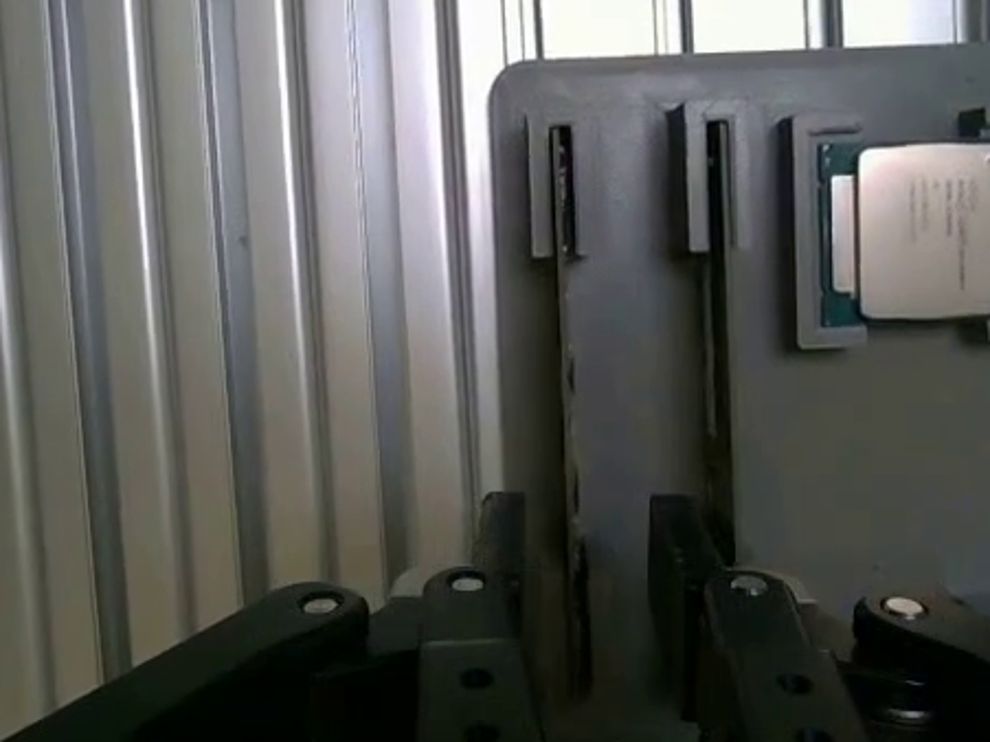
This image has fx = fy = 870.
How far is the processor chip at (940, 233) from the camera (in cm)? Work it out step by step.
Real size: about 4.2 cm
Endpoints: (940, 143), (940, 317)
Size in pixels = 317 - 143 = 174 px
Distance = focal length * real size / size in pixels = 870 * 4.2 / 174 = 21.0 cm
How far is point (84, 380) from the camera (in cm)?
23.3
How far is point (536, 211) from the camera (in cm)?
21.0
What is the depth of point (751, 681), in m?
0.08
